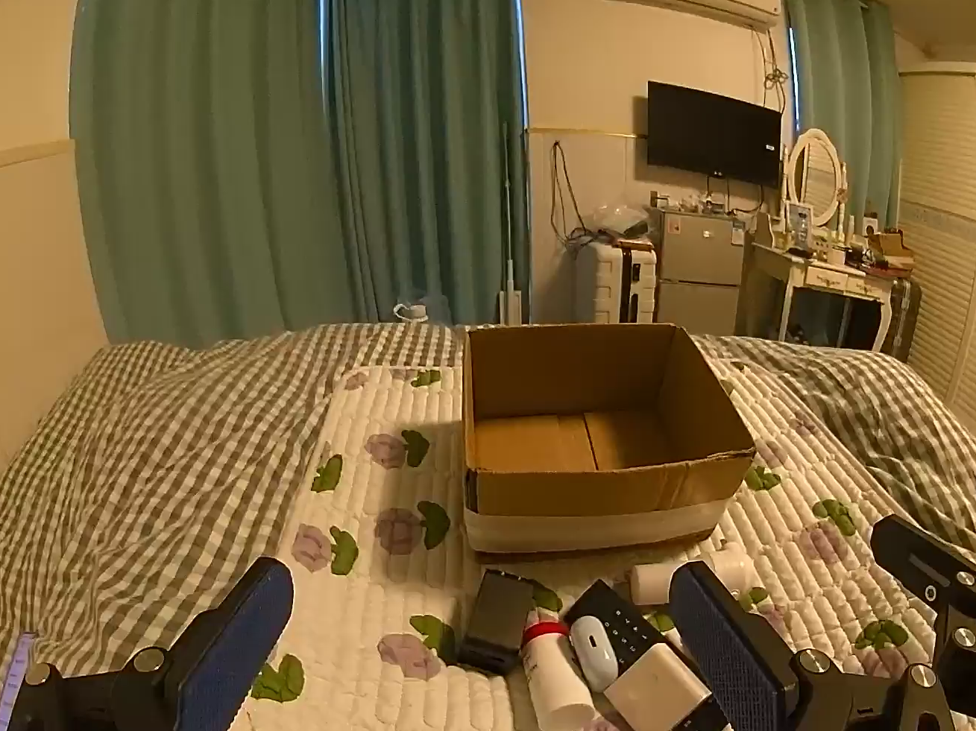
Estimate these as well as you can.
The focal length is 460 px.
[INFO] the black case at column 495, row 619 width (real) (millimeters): 37
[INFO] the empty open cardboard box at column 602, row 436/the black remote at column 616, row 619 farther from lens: empty open cardboard box
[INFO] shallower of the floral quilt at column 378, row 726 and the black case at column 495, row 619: floral quilt
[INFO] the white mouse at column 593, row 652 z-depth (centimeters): 26
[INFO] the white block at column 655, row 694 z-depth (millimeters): 233
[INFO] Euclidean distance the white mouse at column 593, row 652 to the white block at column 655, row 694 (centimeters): 5
